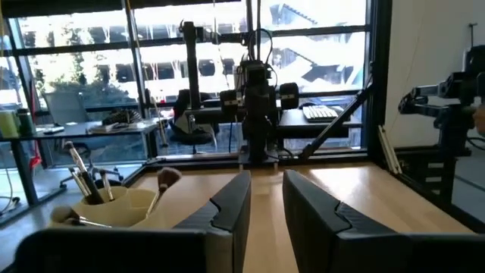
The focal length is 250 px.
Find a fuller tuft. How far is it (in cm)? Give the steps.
Position in the image: (168, 178)
Edge pixels: (157, 171), (171, 186)
Size in the image = √((171 − 157)² + (186 − 171)²) = 21 px
Actual size ≈ 3.3 cm
Depth = focal length × actual size / size in the image = 250 × 3.3 / 21 = 39.3 cm
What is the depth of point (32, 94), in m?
3.229
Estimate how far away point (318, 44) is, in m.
2.994
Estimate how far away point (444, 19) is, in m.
2.150
